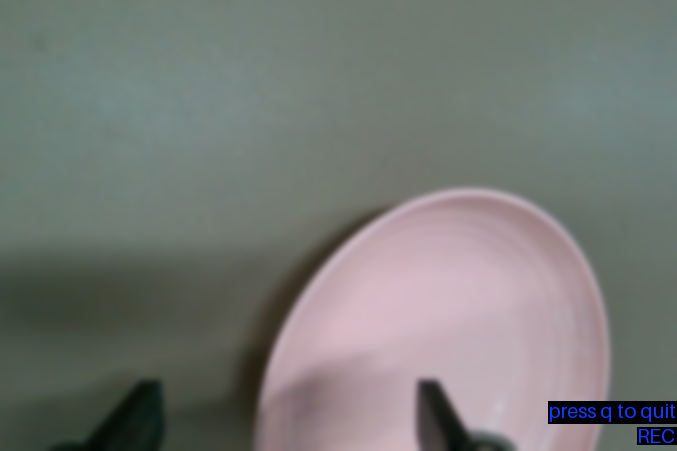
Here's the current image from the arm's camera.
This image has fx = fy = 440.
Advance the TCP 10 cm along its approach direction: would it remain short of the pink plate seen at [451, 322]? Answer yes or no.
No.
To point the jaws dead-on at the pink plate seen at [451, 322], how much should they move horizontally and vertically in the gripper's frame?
Right by 7.8 cm, up by 0.7 cm.
